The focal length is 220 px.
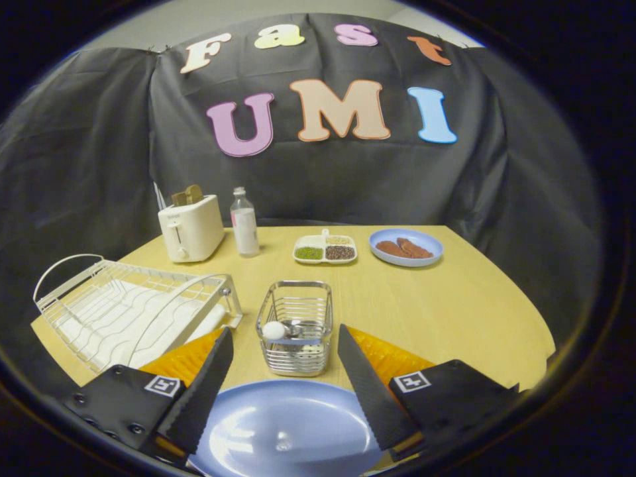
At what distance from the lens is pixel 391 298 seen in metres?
0.375

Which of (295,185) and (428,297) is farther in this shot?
(295,185)

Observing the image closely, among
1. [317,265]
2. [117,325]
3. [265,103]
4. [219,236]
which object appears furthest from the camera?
[265,103]

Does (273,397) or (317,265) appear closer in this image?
(273,397)

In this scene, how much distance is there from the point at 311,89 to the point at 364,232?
2.260 feet

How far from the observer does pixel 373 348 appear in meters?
0.106

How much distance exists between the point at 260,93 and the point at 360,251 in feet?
2.735

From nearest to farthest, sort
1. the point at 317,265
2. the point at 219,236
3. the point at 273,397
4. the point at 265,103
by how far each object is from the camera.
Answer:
the point at 273,397, the point at 317,265, the point at 219,236, the point at 265,103

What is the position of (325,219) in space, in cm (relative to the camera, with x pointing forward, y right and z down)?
(88.0, 3.2, -8.8)

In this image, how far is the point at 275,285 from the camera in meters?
0.259

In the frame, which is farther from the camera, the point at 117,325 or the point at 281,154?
the point at 281,154

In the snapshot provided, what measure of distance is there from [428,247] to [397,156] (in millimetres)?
436

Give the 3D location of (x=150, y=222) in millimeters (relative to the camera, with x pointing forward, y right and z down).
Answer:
(922, -905, -111)

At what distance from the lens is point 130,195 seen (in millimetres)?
777

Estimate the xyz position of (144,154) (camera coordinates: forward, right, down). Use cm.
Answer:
(81.8, -92.7, -56.1)

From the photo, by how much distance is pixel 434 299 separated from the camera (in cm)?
36.0

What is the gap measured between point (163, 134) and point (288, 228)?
3.015 feet

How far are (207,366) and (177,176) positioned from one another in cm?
112.7

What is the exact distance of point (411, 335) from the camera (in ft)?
0.926

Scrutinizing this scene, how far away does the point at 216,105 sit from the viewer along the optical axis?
72.9 centimetres

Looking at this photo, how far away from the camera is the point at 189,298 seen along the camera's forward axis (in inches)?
13.85

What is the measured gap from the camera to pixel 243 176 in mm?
852

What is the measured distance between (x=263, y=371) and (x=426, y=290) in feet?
1.122
